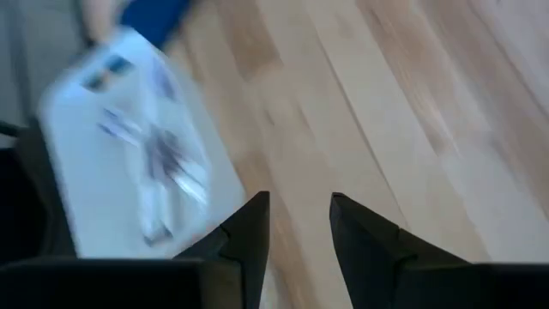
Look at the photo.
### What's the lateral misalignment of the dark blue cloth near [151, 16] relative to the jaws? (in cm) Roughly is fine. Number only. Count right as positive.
-16

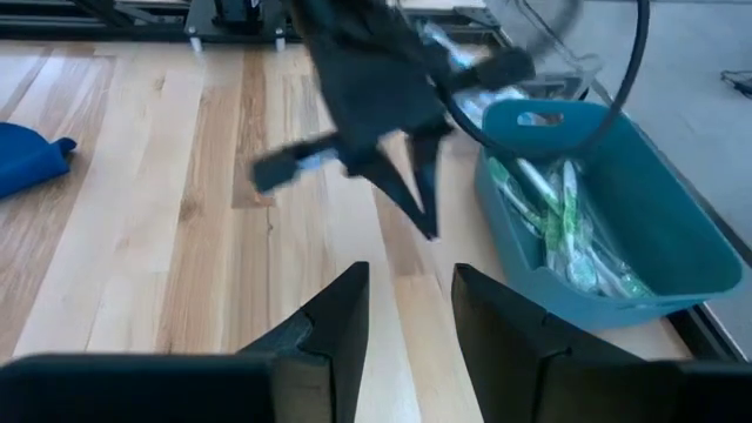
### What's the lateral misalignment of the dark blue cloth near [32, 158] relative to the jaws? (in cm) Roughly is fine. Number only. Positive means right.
-30

